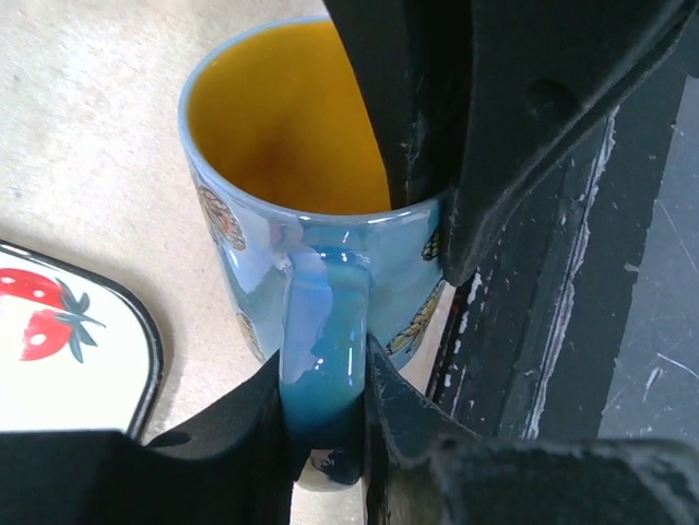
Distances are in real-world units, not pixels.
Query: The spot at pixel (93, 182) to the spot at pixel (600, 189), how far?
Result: 11.8 in
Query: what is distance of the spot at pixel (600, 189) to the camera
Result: 11.9 in
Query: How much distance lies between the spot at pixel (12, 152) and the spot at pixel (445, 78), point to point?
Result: 9.4 in
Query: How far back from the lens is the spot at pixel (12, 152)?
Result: 9.1 in
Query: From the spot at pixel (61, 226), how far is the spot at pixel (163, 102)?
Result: 3.2 in
